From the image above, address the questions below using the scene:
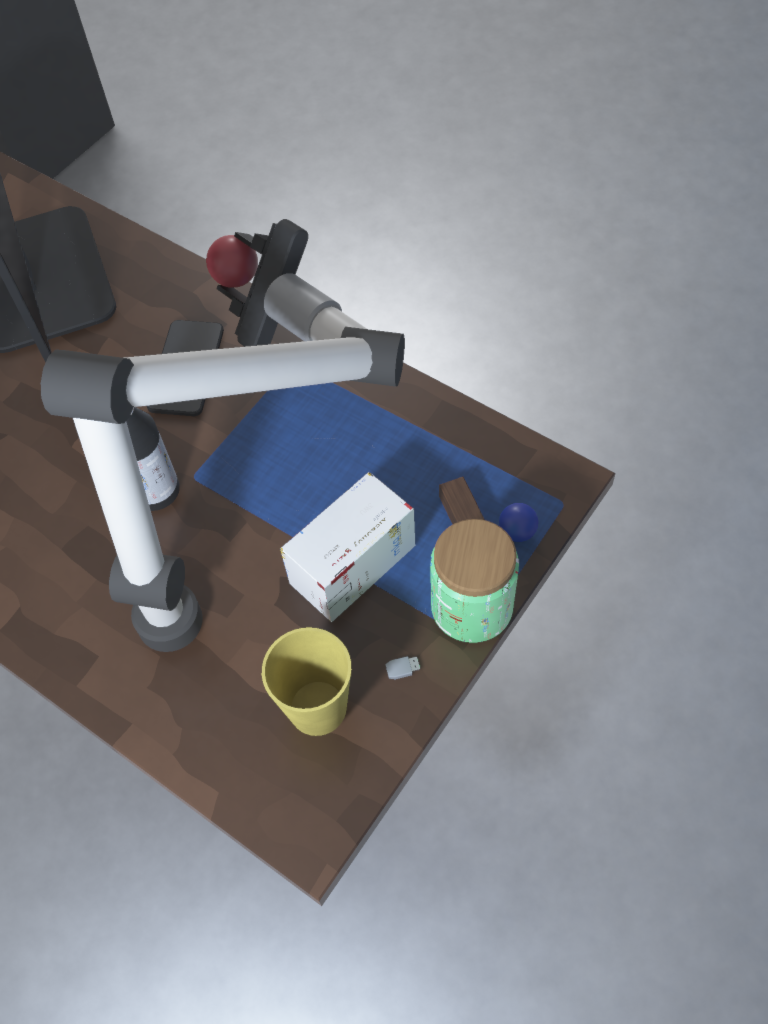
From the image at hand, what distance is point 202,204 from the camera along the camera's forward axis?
7.723 feet

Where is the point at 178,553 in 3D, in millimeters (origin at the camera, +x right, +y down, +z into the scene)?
(-229, 46, 1171)

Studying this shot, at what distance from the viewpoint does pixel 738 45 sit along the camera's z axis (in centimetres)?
254.5

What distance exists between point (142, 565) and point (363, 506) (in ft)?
0.781

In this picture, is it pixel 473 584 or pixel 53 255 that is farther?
pixel 53 255

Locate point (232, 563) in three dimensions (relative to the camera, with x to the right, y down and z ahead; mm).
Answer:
(-168, 57, 1161)

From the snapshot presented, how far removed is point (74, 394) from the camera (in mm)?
820

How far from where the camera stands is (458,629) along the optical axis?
3.516ft

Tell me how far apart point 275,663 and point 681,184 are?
1.745 metres

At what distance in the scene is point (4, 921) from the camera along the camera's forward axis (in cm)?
159.2

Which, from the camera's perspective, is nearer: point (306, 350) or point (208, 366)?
point (208, 366)

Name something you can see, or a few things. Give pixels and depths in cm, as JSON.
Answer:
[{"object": "jar", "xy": [473, 580], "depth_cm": 100.1}, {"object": "ball", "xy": [519, 521], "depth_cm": 112.4}]

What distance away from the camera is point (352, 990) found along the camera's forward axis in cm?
152.1

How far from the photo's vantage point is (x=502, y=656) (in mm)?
1772

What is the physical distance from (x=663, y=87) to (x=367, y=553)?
188.1 cm

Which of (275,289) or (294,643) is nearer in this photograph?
(294,643)

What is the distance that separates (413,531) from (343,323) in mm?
236

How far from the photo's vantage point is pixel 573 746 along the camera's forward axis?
168.8 centimetres
